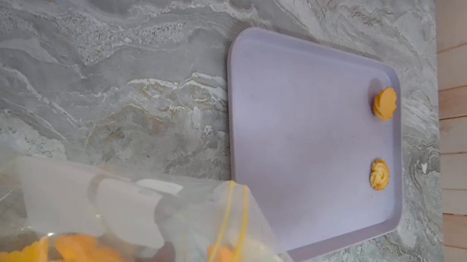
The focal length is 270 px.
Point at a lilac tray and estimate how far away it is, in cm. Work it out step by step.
Position in the image: (310, 133)
Endpoints: (313, 43), (318, 255)
Apparent size = sqrt((318 - 313)^2 + (255 - 43)^2) = 212 px
Physical size: about 22.6 cm
Distance from the camera = focal length * physical size / apparent size = 270 * 22.6 / 212 = 28.8 cm
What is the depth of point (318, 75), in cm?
31.5
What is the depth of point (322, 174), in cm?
32.1
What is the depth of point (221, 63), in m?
0.25
